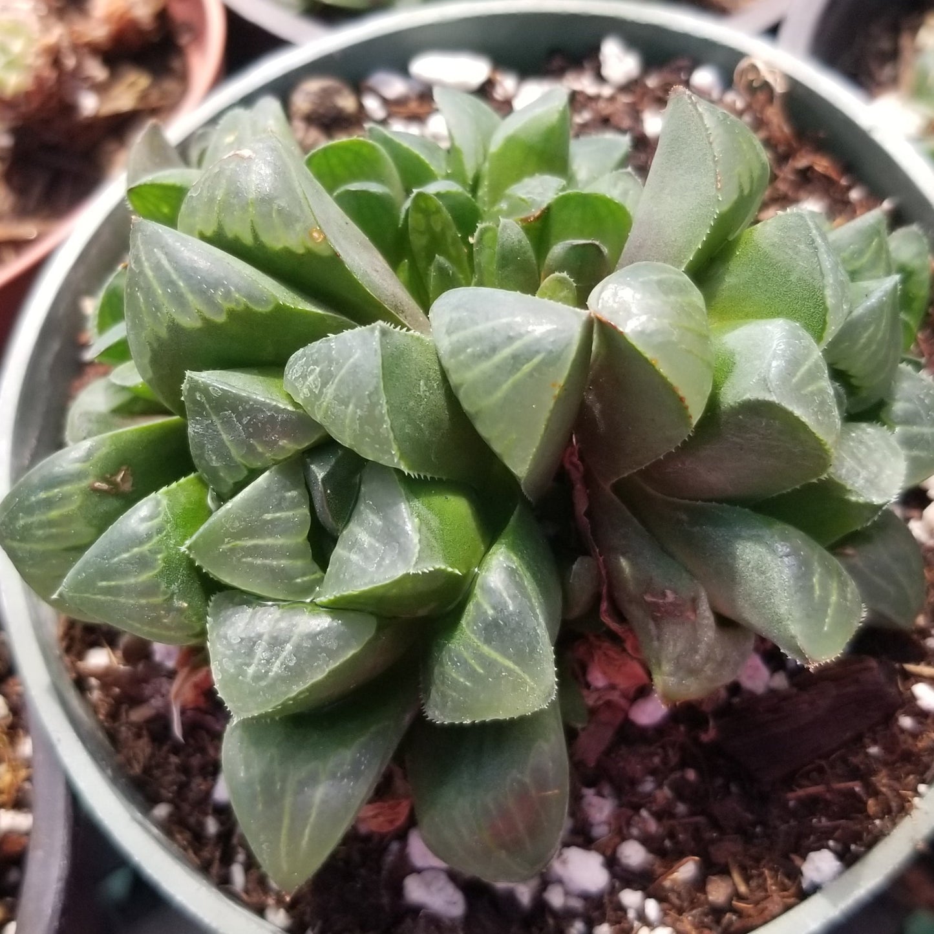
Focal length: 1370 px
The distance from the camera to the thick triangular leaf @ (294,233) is 11.1 centimetres.
